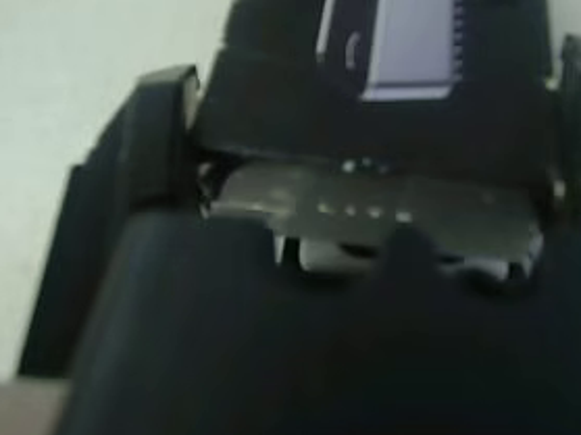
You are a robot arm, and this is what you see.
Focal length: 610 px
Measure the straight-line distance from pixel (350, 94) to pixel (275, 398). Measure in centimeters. I'd say 5.3 cm.
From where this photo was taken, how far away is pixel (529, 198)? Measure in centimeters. Depth: 8.1 cm.
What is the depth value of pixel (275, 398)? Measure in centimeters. Approximately 4.8 cm.
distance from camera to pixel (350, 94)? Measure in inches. Depth: 3.5 in.
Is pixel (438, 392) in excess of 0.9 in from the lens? Yep.
